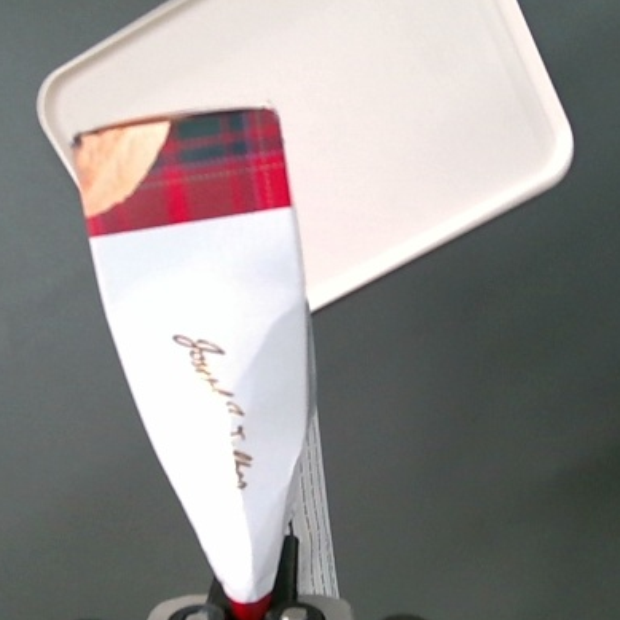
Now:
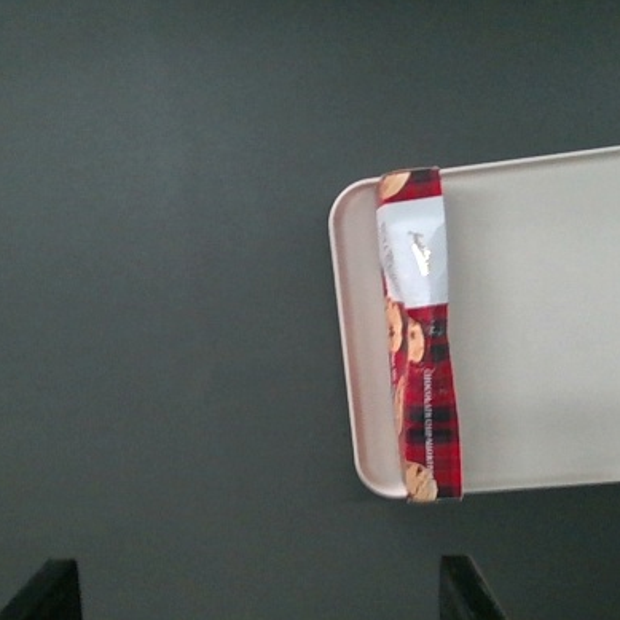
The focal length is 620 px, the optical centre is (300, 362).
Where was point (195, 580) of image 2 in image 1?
[93, 478]
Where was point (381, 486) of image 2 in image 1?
hidden
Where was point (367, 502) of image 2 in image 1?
hidden
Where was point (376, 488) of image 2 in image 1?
hidden
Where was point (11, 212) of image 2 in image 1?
out of view
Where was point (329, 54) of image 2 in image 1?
out of view
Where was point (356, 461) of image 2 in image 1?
hidden
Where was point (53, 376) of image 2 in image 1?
out of view
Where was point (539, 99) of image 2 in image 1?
out of view
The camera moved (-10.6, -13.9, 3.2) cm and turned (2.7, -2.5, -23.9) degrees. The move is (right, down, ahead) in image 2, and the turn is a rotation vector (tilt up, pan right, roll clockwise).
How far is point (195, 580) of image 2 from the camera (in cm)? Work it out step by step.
Match in image 1: (93, 478)
Lens distortion: small
With the camera's turn undone = (93, 478) rotated by (-2.7, 2.5, 23.9) degrees = (86, 418)
Disparity in y = 418 - 580 = -162 px
Pixels from centre = 418 - 362 = 56 px
Depth = (focal length * move down - pixels from centre * move ahead) / disparity = (620 * (-13.9) - 56 * 3.2) / (-162) = (-8618 - 179.2) / (-162) = -8797.2 / (-162) = 54.3 cm
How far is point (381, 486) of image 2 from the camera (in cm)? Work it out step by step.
Match in image 1: hidden, so can't triangulate
Depth by eye: about 49.3 cm
